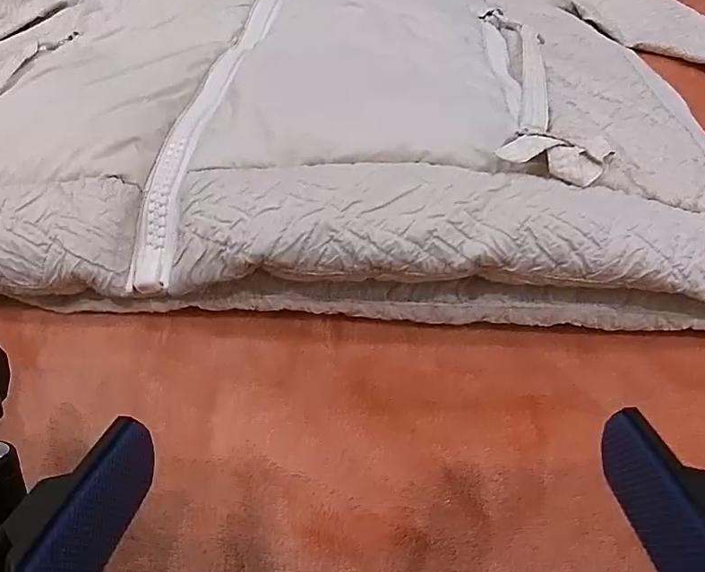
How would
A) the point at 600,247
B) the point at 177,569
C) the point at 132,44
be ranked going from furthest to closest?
the point at 132,44
the point at 600,247
the point at 177,569

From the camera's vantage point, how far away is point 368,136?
19.1 cm

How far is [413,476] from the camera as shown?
0.15 m

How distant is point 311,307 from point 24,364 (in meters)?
0.11

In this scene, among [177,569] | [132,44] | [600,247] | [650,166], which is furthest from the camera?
[132,44]

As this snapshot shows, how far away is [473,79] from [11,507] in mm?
233

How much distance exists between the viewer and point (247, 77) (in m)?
0.23

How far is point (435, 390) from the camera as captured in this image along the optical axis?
0.17 m

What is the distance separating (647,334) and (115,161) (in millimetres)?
209

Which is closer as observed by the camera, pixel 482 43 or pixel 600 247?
pixel 600 247

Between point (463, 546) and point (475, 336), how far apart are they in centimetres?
7.5

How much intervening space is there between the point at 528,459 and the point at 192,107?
19.0 cm

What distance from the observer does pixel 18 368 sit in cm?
17.8

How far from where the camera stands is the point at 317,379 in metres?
0.18

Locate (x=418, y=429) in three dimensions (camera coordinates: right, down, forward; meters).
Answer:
(0.020, 0.044, 0.165)

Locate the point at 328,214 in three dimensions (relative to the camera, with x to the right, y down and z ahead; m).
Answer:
(-0.007, -0.021, 0.165)

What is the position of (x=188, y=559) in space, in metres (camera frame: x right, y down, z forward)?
(-0.046, 0.076, 0.136)

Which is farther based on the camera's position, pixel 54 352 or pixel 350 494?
pixel 54 352

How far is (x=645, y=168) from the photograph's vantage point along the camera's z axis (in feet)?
0.65

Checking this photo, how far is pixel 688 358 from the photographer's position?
0.583 feet

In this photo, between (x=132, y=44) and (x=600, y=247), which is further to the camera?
(x=132, y=44)

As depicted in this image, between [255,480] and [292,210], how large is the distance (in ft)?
0.27

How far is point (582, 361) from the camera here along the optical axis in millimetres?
180
